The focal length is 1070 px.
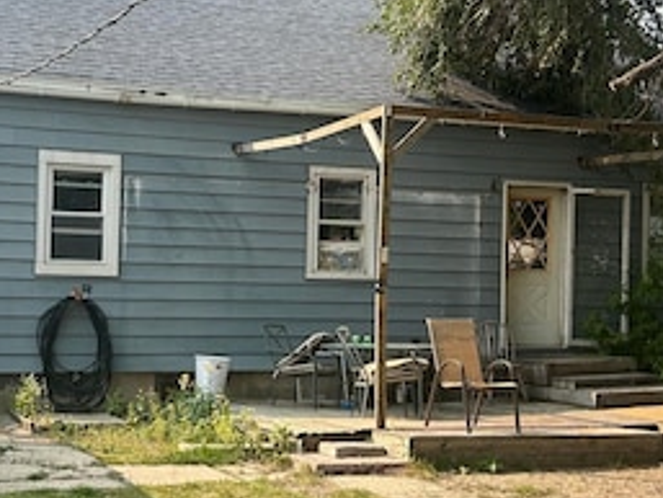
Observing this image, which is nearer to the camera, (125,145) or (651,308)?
(125,145)

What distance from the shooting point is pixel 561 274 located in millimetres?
13267

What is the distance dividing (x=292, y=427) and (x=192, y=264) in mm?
2850

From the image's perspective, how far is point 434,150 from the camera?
1236 cm

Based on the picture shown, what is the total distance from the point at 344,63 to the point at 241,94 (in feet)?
6.34

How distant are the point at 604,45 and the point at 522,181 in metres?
2.04

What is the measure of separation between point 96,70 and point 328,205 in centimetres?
301

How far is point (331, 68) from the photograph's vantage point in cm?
1261

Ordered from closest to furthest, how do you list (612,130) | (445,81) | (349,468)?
(349,468) → (612,130) → (445,81)

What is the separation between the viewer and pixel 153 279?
11113mm

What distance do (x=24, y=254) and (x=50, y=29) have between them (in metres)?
2.55

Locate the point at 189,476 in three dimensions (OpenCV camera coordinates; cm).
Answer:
(-101, 161, 756)

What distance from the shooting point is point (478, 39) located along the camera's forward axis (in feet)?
38.4

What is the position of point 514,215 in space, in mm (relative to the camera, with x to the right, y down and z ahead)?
(2182, -406, 13070)

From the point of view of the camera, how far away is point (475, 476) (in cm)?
828

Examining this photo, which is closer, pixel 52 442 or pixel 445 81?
pixel 52 442

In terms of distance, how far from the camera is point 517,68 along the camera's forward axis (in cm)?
1274

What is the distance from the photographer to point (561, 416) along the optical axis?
34.7ft

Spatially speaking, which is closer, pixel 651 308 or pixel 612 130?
pixel 612 130

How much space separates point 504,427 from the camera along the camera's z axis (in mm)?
9440

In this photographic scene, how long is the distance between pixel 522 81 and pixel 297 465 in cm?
651

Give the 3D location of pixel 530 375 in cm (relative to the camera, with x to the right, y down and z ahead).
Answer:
(222, 142, 1227)

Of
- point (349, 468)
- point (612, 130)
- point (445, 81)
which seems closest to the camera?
point (349, 468)
